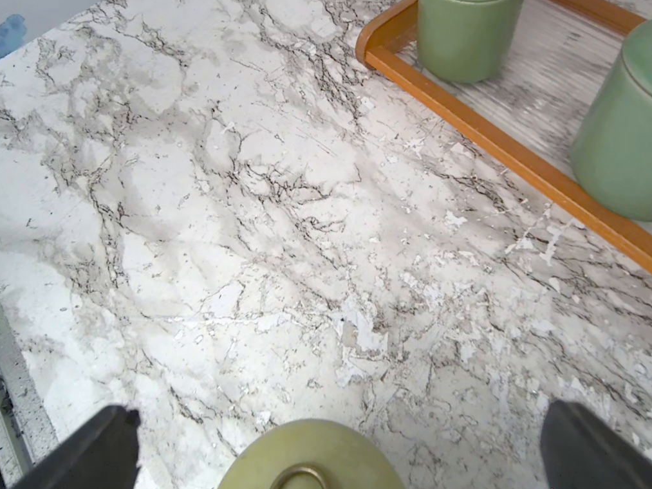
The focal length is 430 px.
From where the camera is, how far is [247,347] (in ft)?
0.933

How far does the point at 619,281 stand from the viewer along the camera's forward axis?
0.272 m

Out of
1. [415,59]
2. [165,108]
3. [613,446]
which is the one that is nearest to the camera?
[613,446]

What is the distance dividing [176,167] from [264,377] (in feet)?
0.586

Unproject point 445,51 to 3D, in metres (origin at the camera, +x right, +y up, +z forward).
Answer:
(0.090, 0.135, 0.309)

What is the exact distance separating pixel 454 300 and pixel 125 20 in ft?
1.433

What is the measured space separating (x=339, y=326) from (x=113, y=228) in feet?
0.625

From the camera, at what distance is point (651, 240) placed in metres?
0.259

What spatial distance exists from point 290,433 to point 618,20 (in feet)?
1.297

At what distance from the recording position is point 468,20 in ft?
0.912

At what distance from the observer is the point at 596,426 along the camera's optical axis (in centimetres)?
8.5

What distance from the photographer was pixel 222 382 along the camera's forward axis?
0.910ft

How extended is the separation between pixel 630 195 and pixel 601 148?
0.100 feet

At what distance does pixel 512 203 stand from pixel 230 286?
204 mm

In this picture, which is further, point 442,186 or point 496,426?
point 442,186

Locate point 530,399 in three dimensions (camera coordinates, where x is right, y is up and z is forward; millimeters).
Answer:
(114, -78, 252)

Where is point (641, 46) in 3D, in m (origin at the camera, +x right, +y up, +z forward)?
(0.165, 0.097, 0.214)

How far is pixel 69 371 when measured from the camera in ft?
0.958

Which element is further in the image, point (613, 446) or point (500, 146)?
point (500, 146)

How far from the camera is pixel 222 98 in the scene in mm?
383

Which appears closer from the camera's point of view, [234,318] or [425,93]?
[234,318]

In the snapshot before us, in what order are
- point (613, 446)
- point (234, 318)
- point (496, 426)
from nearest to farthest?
point (613, 446) < point (496, 426) < point (234, 318)

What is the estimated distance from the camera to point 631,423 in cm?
24.1
